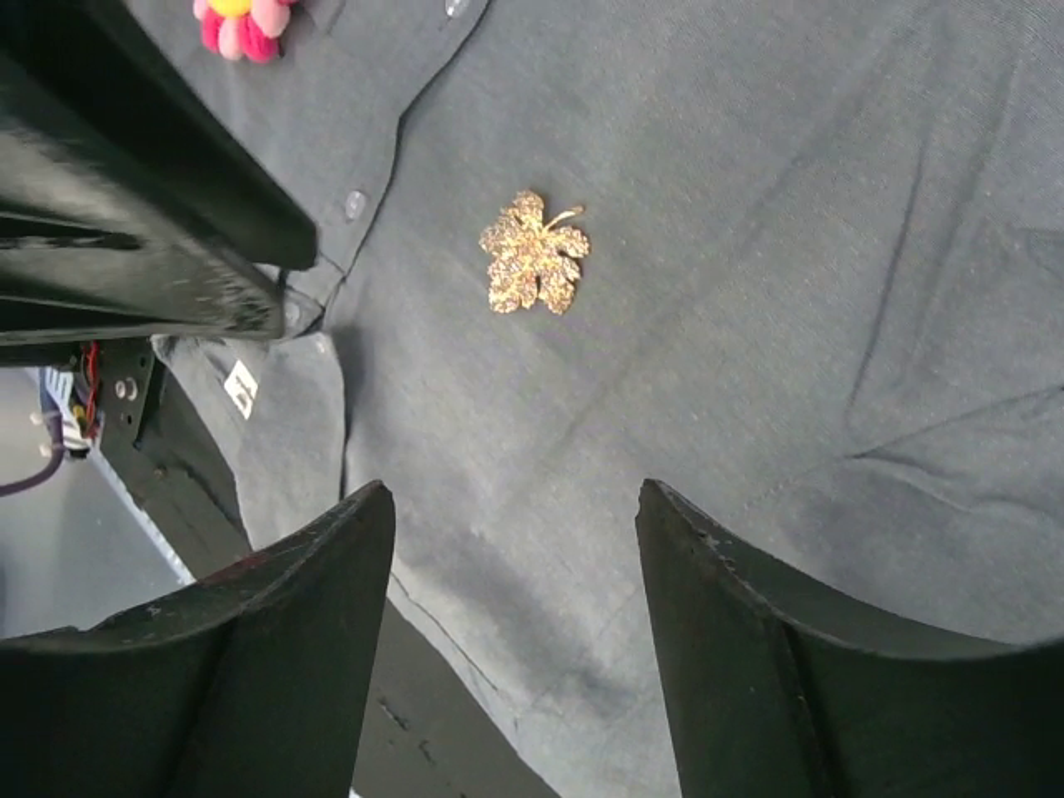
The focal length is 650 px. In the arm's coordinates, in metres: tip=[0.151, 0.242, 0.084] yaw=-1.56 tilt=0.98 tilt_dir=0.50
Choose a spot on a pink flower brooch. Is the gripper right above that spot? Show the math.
Pink flower brooch: at (246, 25)
Spot straight below the gripper: (642, 459)
Gap right in the picture ≈ -0.175 m
Gap up in the picture ≈ 0.175 m
Picture right, in the arm's axes = (cos(yaw), sin(yaw)) = (cos(-1.56), sin(-1.56)) = (0.011, -1.000)
Picture up, in the arm's axes = (-sin(yaw), cos(yaw)) = (1.000, 0.011)
Move = gap right * picture right + gap up * picture up = -0.175 * (0.011, -1.000) + 0.175 * (1.000, 0.011) = (0.173, 0.177) m
Target = tip + move = (0.151, 0.242) + (0.173, 0.177) = (0.324, 0.419) m
Length of the move = sqrt(0.173^2 + 0.177^2) = 0.248 m
Lined up (within 0.02 m)? 0.248 >= 0.02, so no
